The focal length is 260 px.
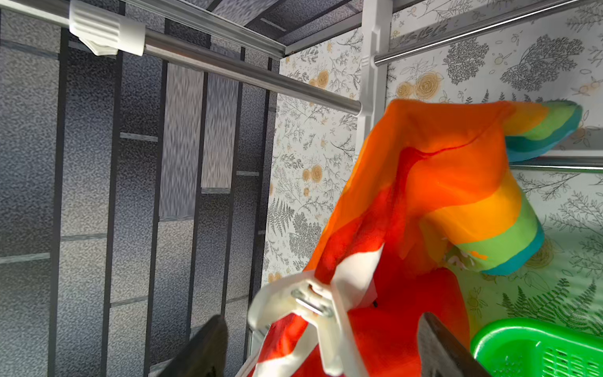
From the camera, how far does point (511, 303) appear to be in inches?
12.40

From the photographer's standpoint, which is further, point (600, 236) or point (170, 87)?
point (170, 87)

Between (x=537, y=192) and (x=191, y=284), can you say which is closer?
(x=537, y=192)

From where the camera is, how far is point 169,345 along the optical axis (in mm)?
728

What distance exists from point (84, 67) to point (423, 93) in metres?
0.65

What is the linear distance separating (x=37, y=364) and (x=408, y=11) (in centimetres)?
94.2

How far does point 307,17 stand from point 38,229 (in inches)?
26.67

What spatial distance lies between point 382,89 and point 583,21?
9.95 inches

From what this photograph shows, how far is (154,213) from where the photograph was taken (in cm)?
65.9

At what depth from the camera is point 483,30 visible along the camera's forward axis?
329 mm

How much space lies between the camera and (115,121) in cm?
58.9

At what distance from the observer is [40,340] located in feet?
1.88

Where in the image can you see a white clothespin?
[318, 308]

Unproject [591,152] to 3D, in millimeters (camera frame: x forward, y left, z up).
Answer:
(258, -307, 36)

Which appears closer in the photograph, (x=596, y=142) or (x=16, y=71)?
(x=596, y=142)

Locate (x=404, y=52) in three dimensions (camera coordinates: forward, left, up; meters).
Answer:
(0.412, -0.168, 0.205)

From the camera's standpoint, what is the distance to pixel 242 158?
772 mm

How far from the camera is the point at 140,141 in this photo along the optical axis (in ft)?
2.04
